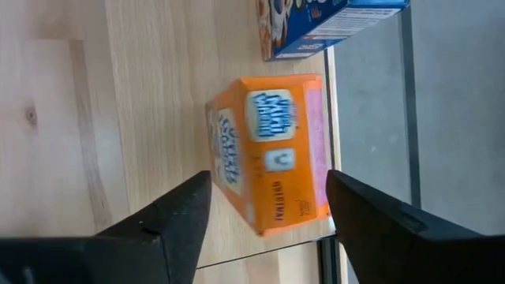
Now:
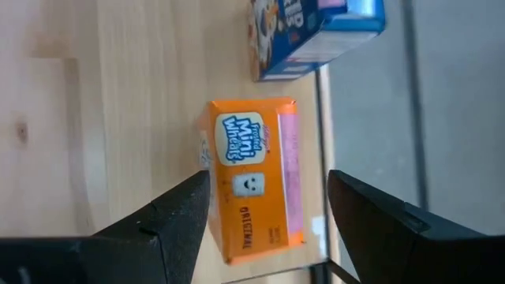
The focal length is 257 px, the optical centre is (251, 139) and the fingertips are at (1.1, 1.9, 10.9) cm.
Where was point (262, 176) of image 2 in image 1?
[292, 151]
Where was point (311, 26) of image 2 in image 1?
[336, 2]
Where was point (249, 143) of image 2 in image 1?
[279, 119]
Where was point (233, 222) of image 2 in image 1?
[266, 196]
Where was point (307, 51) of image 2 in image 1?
[326, 28]
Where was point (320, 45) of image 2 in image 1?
[341, 21]
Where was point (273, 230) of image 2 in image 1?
[303, 203]
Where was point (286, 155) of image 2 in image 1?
[313, 131]
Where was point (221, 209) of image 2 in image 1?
[253, 184]
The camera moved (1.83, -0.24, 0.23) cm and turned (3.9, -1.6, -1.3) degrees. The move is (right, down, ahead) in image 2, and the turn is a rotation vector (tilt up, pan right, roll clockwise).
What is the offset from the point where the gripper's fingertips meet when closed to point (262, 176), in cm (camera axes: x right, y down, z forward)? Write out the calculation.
Same point in image 1: (292, 151)
Lens distortion: small
Corrected for the turn = (292, 151) rotated by (-3.9, 1.6, 1.3) degrees = (299, 170)
Disparity in x = 299 - 262 = 37 px
Pixels from centre = 299 - 251 = 48 px
Depth = (focal length × move right - pixels from centre × move ahead) / disparity = (257 × 1.83 - 48 × 0.23) / 37 = (470.31 - 11.04) / 37 = 459.27 / 37 = 12.4 cm
Right of the camera = (x - centre x) × depth / focal length = (262 - 251) × 12.4 / 257 = 0.5 cm
Down from the camera = (y - centre y) × depth / focal length = (176 - 139) × 12.4 / 257 = 1.8 cm
Offset = (right, down, depth) - fingertips = (0.5, 1.8, 12.4) - (1.1, 1.9, 10.9) = (-0.6, -0.1, 1.5) cm
Is that point where the fingertips would close? maybe
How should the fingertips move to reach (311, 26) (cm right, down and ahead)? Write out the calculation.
Same point in image 1: (336, 2)
Lens distortion: small
Corrected for the turn = (336, 2) rotated by (-3.9, 1.6, 1.3) degrees = (344, 24)
Disparity in x = 344 - 311 = 33 px
Pixels from centre = 344 - 251 = 93 px
Depth = (focal length × move right - pixels from centre × move ahead) / disparity = (257 × 1.83 - 93 × 0.23) / 33 = (470.31 - 21.39) / 33 = 448.92 / 33 = 13.6 cm
Right of the camera = (x - centre x) × depth / focal length = (311 - 251) × 13.6 / 257 = 3.2 cm
Down from the camera = (y - centre y) × depth / focal length = (26 - 139) × 13.6 / 257 = -6.0 cm
Offset = (right, down, depth) - fingertips = (3.2, -6.0, 13.6) - (1.1, 1.9, 10.9) = (2.1, -7.9, 2.7) cm
Is that point where the fingertips would close? no
